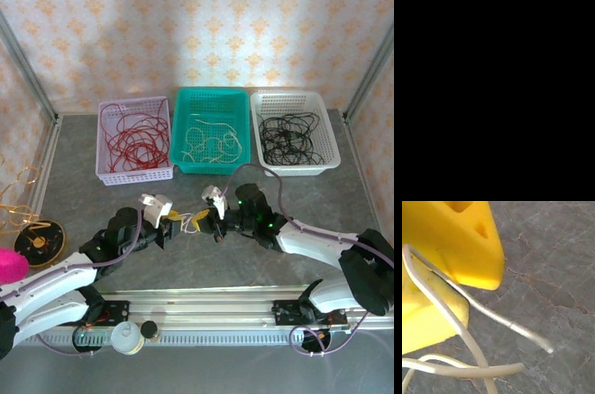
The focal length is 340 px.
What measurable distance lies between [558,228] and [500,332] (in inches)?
4.84

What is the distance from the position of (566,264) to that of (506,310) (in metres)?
0.067

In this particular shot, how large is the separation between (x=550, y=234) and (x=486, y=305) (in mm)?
95

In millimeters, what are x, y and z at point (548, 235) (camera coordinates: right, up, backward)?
(49, 61, -332)

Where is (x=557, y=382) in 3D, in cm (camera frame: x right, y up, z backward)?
(4.1, -5.9, -23.9)

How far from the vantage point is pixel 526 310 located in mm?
288

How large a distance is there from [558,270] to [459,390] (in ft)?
0.429

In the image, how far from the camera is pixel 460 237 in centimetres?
10.9

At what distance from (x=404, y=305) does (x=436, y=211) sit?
36mm

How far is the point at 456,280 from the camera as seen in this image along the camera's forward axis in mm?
123

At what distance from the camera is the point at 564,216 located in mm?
340

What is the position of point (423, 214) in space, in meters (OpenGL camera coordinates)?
(-0.025, 0.027, -0.112)

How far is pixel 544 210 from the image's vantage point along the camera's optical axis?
0.358 metres

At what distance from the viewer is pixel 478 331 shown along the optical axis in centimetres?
29.4

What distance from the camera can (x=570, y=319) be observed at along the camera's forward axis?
0.265 meters

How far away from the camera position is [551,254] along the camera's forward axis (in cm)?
31.5

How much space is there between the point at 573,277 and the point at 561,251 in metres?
0.035

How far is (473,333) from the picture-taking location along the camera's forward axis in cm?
29.6
